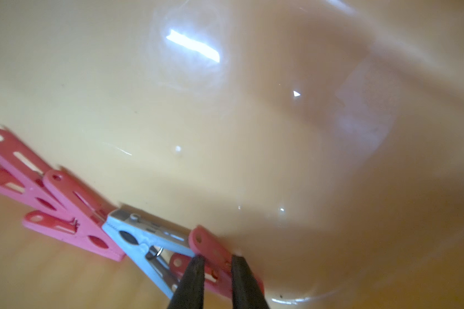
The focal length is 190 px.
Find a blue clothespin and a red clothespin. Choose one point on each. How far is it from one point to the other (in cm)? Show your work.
Blue clothespin: pixel (137, 235), depth: about 10.1 cm
Red clothespin: pixel (69, 218), depth: about 11.2 cm
Difference in the image plane: about 4.6 cm
Depth difference = 11.2 - 10.1 = 1.1 cm
Straight-line distance = sqrt(difference in the image plane^2 + depth difference^2) = sqrt(4.6^2 + 1.1^2) = 4.7 cm
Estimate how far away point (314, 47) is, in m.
0.061
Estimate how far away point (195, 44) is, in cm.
6.6
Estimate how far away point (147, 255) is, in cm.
10.4
